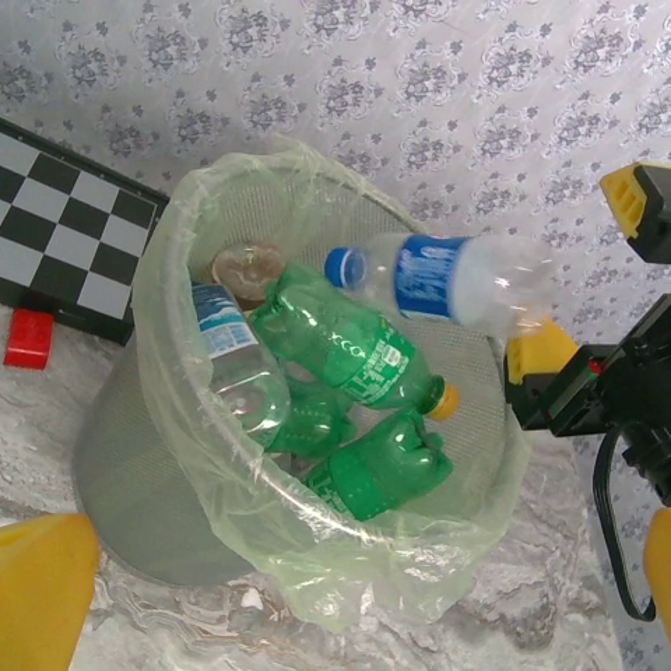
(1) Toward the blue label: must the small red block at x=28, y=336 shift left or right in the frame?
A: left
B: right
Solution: B
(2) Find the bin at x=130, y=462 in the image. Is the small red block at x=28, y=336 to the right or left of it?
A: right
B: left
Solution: B
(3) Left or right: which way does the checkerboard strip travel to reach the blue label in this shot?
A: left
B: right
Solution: B
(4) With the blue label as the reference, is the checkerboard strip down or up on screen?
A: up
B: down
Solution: A
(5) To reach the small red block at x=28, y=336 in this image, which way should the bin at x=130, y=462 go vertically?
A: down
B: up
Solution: B
